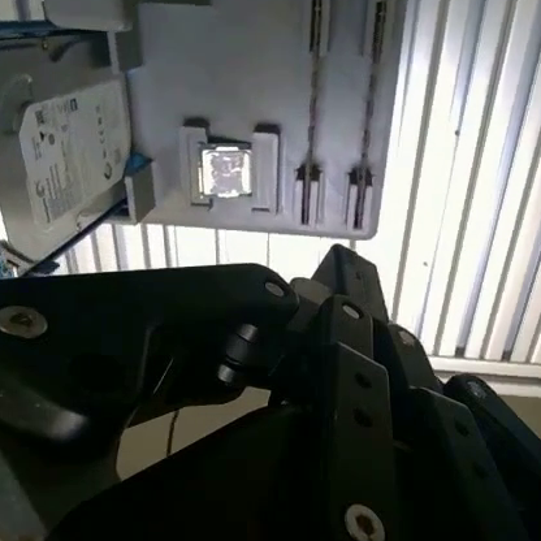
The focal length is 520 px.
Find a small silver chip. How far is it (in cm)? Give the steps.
Location: (224, 163)
Opposite edges: (200, 171), (251, 171)
Span in pixels = 251 − 200 = 51 px
Actual span ≈ 3.3 cm
Distance from the camera = focal length × actual span ÷ span in pixels = 520 × 3.3 ÷ 51 = 33.6 cm
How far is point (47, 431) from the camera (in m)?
0.065
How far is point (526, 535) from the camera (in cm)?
7.2
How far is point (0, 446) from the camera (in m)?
0.065
